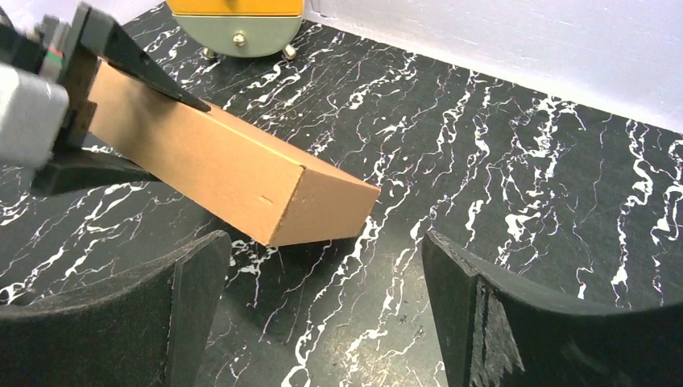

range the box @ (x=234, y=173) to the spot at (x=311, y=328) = 20.7 cm.
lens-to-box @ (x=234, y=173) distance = 25.6 cm.
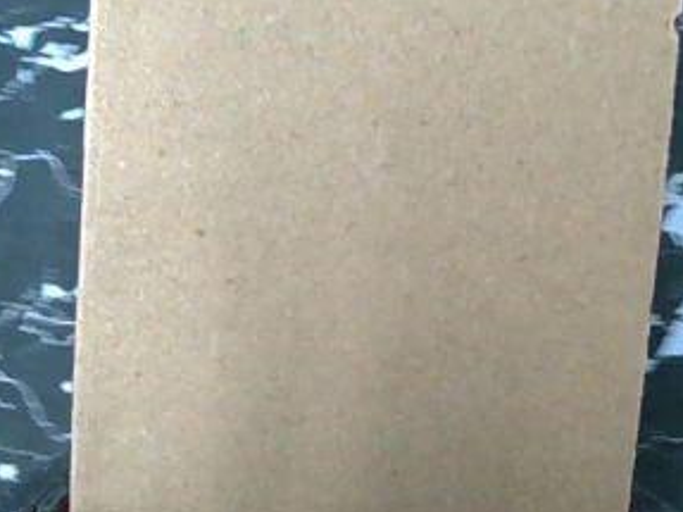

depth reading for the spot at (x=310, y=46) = 11.5 cm.
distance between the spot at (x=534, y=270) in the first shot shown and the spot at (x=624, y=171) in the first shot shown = 23.2 cm.
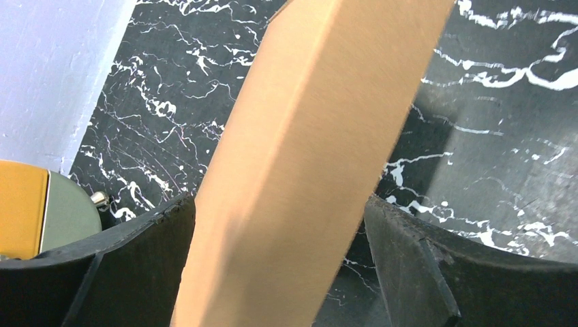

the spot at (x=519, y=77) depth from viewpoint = 23.6 cm.
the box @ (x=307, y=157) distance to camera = 13.2 cm.
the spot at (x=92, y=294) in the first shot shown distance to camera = 7.9 cm.
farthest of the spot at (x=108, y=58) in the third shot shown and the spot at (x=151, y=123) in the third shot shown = The spot at (x=108, y=58) in the third shot shown.
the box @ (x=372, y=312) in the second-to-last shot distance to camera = 11.5 cm.
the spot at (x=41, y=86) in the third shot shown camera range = 47.1 cm.
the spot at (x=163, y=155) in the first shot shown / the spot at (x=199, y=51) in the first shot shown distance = 49.9 cm.
